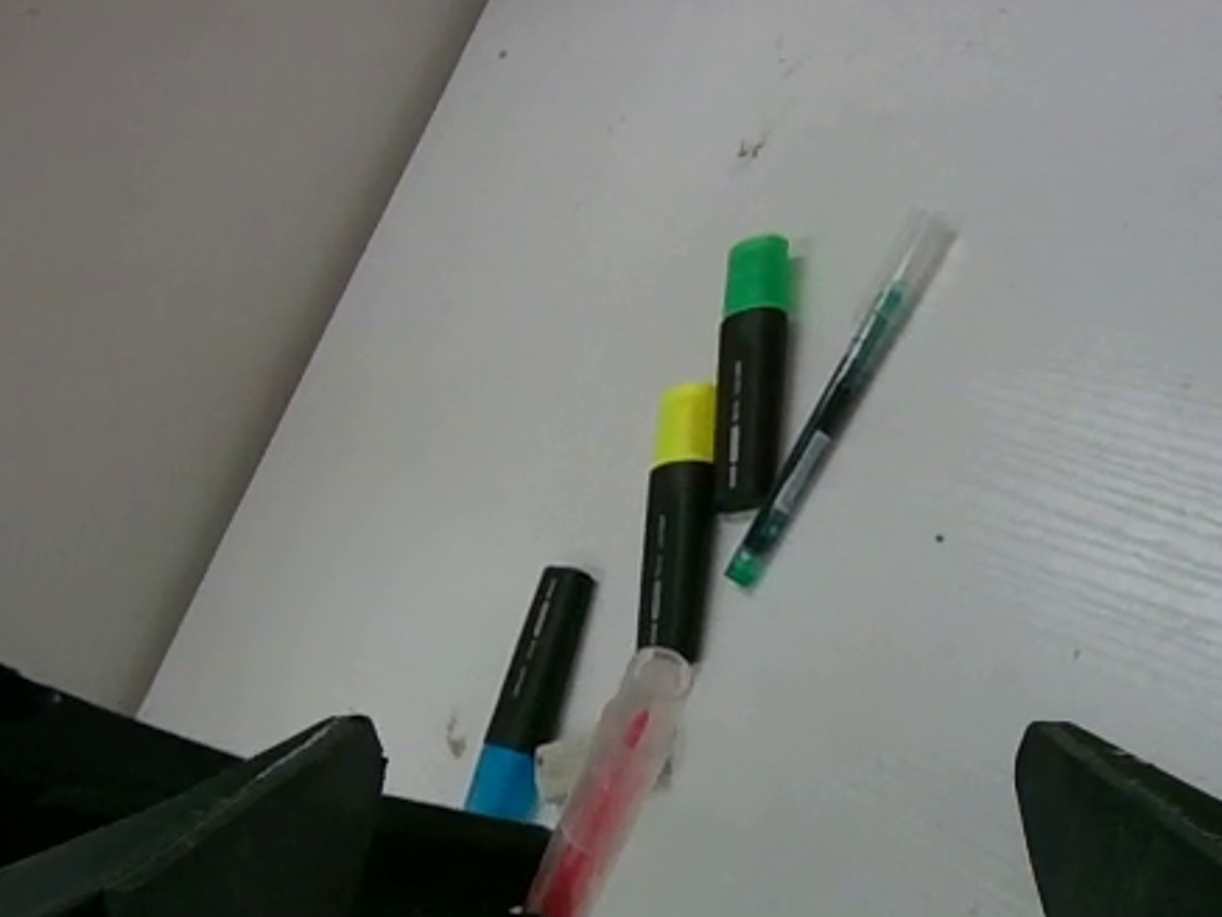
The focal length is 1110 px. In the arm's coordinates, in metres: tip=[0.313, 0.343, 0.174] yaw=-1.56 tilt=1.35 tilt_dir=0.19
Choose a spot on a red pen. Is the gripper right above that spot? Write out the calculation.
Red pen: at (597, 795)
Where the gripper would land: (692, 745)
Offset right in the image: about -0.018 m
Offset up in the image: about -0.004 m
Image right, in the arm's axes = (cos(yaw), sin(yaw)) = (cos(-1.56), sin(-1.56)) = (0.011, -1.000)
Image up, in the arm's axes = (-sin(yaw), cos(yaw)) = (1.000, 0.011)
Move = offset right * image right + offset up * image up = -0.018 * (0.011, -1.000) + (-0.004) * (1.000, 0.011) = (-0.004, 0.018) m
Goal = tip + move = (0.313, 0.343) + (-0.004, 0.018) = (0.309, 0.361) m
Distance to move = sqrt((-0.004)^2 + 0.018^2) = 0.018 m
Lined up (within 0.02 m)? 0.018 < 0.02, so yes
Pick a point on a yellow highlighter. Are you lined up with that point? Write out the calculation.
Yellow highlighter: at (680, 513)
Where the gripper would land: (692, 745)
Offset right in the image: about -0.127 m
Offset up in the image: about 0.145 m
Image right, in the arm's axes = (cos(yaw), sin(yaw)) = (cos(-1.56), sin(-1.56)) = (0.011, -1.000)
Image up, in the arm's axes = (-sin(yaw), cos(yaw)) = (1.000, 0.011)
Move = offset right * image right + offset up * image up = -0.127 * (0.011, -1.000) + 0.145 * (1.000, 0.011) = (0.144, 0.129) m
Goal = tip + move = (0.313, 0.343) + (0.144, 0.129) = (0.457, 0.472) m
Distance to move = sqrt(0.144^2 + 0.129^2) = 0.193 m
Lined up (within 0.02 m)? 0.193 >= 0.02, so no
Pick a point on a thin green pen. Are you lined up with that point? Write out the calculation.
Thin green pen: at (840, 409)
Where the gripper would land: (692, 745)
Offset right in the image: about -0.066 m (measured in the arm's xy plane; from this camera angle, the point appears right of the landing spot)
Offset up in the image: about 0.169 m
Image right, in the arm's axes = (cos(yaw), sin(yaw)) = (cos(-1.56), sin(-1.56)) = (0.011, -1.000)
Image up, in the arm's axes = (-sin(yaw), cos(yaw)) = (1.000, 0.011)
Move = offset right * image right + offset up * image up = -0.066 * (0.011, -1.000) + 0.169 * (1.000, 0.011) = (0.168, 0.068) m
Goal = tip + move = (0.313, 0.343) + (0.168, 0.068) = (0.481, 0.411) m
Distance to move = sqrt(0.168^2 + 0.068^2) = 0.181 m
Lined up (within 0.02 m)? 0.181 >= 0.02, so no
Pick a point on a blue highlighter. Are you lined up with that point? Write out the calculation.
Blue highlighter: at (529, 689)
Where the gripper would land: (692, 745)
Offset right in the image: about -0.200 m
Offset up in the image: about 0.096 m
Image right, in the arm's axes = (cos(yaw), sin(yaw)) = (cos(-1.56), sin(-1.56)) = (0.011, -1.000)
Image up, in the arm's axes = (-sin(yaw), cos(yaw)) = (1.000, 0.011)
Move = offset right * image right + offset up * image up = -0.200 * (0.011, -1.000) + 0.096 * (1.000, 0.011) = (0.094, 0.201) m
Goal = tip + move = (0.313, 0.343) + (0.094, 0.201) = (0.407, 0.544) m
Distance to move = sqrt(0.094^2 + 0.201^2) = 0.222 m
Lined up (within 0.02 m)? 0.222 >= 0.02, so no
